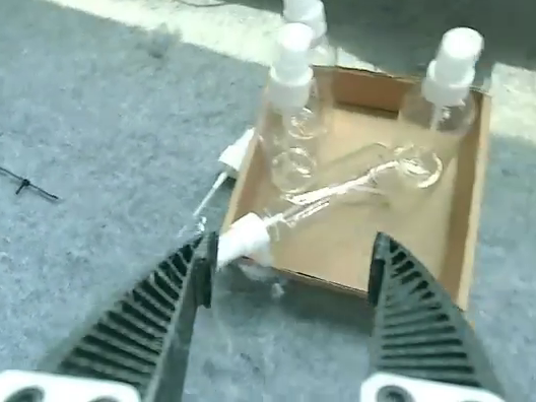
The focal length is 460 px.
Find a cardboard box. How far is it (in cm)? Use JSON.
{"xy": [330, 257], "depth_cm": 32.0}
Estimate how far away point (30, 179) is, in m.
0.379
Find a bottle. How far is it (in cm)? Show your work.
Location: (436, 118)
Endpoints: (409, 91), (471, 123)
Size in the image = √((471 - 409)² + (123 - 91)²) = 70 px
Physical size ≈ 4.0 cm
Depth = focal length · physical size / size in the image = 460 · 4.0 / 70 = 26.3 cm
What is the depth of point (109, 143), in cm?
38.5
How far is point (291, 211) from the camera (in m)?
0.303
